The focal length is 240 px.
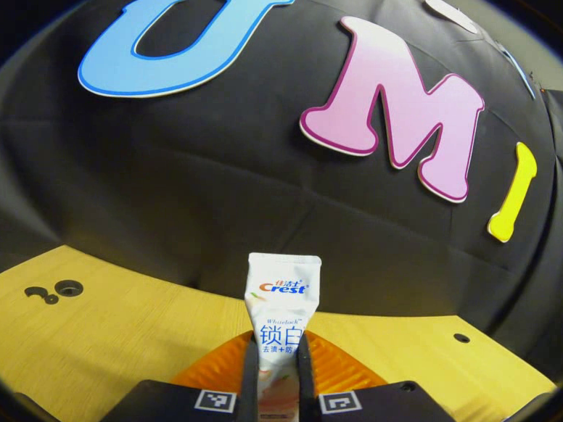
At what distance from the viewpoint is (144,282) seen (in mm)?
337

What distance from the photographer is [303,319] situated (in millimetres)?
119

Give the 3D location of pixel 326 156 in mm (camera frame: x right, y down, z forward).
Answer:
(59, -83, 300)

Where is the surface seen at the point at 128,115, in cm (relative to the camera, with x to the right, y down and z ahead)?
(-21.2, -15.9, 25.0)

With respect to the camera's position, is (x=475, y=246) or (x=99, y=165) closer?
(x=99, y=165)

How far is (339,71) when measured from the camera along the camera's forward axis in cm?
26.4

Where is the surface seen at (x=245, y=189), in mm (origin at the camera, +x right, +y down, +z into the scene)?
(-48, -33, 307)

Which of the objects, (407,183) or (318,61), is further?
(407,183)

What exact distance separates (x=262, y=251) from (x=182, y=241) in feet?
0.408

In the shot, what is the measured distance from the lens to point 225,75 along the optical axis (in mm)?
251

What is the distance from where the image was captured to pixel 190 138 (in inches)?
10.88

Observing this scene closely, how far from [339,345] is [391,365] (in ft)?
0.325

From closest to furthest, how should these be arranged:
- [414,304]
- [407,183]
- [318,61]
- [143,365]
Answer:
[143,365], [318,61], [407,183], [414,304]

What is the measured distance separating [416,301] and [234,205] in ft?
1.459

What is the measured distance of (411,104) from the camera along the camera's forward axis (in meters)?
0.287

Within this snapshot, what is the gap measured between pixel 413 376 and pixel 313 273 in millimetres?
322

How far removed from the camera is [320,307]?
392mm

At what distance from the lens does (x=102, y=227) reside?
1.014 ft

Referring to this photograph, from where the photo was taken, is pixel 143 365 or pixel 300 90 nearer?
pixel 143 365

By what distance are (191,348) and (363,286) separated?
0.309 metres

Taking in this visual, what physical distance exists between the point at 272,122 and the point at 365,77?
0.525 ft

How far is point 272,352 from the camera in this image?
104 mm

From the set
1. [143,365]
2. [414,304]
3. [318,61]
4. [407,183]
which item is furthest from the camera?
[414,304]
